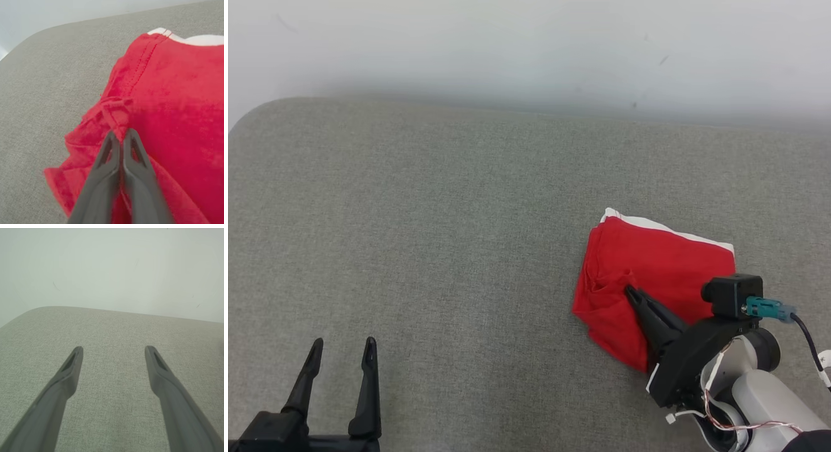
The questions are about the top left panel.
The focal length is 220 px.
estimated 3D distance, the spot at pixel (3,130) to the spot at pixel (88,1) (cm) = 46
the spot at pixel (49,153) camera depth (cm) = 20
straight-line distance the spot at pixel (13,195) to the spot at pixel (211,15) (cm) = 29
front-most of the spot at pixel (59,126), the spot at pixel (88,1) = spot at pixel (59,126)
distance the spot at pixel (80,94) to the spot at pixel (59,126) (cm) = 4
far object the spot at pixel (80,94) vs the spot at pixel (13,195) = spot at pixel (80,94)
